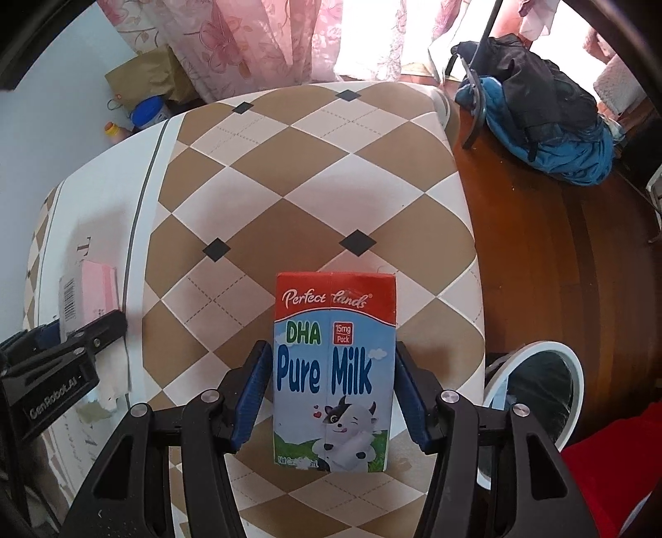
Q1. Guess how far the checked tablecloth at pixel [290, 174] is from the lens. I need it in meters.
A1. 0.14 m.

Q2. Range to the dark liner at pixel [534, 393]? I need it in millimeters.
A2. 337 mm.

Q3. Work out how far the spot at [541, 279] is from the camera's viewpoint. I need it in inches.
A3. 20 in.

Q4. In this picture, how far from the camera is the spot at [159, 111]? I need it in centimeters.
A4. 53 cm.

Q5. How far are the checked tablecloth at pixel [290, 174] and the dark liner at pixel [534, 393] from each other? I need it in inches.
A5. 21 in.

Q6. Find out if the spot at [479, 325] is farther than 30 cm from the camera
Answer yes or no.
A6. No.

